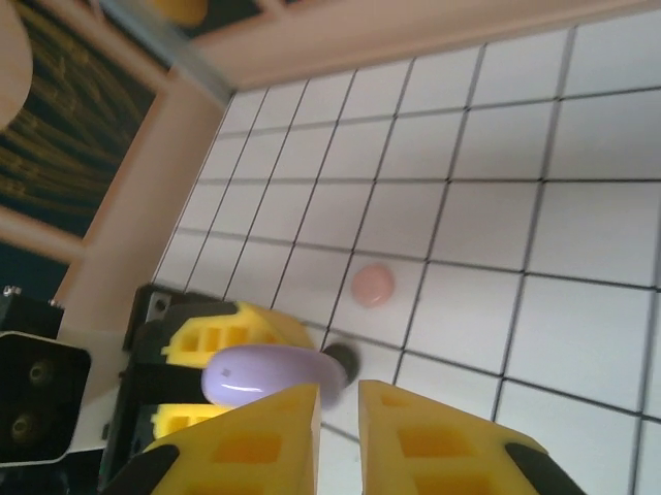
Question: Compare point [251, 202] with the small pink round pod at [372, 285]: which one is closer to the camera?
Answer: small pink round pod at [372, 285]

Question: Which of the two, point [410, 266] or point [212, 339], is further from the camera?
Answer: point [410, 266]

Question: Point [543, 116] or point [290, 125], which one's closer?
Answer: point [543, 116]

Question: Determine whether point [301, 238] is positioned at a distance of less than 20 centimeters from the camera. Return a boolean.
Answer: False

